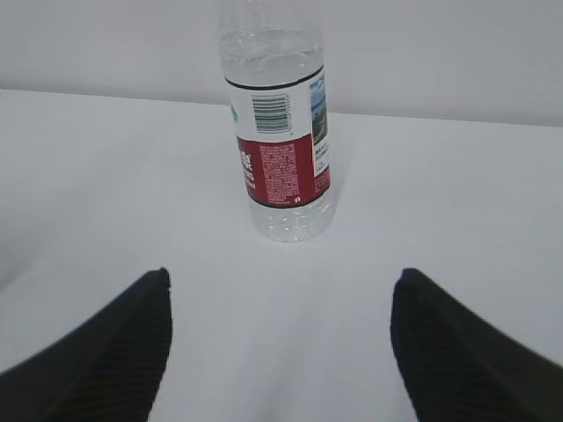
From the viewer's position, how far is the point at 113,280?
12.22 inches

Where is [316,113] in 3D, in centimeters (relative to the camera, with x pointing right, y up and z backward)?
(2.0, 5.1, -26.9)

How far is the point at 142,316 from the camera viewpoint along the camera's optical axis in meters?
0.10

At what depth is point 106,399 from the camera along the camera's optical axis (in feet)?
0.26

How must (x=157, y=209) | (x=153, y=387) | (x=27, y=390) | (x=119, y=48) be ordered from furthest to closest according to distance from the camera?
(x=119, y=48) > (x=157, y=209) > (x=153, y=387) > (x=27, y=390)

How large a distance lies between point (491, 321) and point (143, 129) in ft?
1.33

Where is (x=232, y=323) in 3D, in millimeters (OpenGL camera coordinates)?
(-31, -80, -267)

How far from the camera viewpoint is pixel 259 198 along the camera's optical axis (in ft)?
1.00

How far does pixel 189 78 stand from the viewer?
549 millimetres

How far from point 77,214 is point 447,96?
0.38 meters

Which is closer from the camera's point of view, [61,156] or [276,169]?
[276,169]

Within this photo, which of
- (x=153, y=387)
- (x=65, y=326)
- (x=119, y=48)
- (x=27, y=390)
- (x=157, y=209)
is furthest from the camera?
(x=119, y=48)

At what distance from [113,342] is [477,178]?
0.34m

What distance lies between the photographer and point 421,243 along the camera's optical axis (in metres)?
0.30

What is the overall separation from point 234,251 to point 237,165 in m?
0.12

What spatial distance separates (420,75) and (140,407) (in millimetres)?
425

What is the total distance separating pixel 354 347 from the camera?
0.24 meters

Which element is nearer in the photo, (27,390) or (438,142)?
(27,390)

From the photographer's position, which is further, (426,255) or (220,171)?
(220,171)

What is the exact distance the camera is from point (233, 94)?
0.865 ft

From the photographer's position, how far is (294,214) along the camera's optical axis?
305 millimetres

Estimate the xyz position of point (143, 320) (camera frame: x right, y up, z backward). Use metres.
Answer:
(-0.031, -0.028, -0.096)
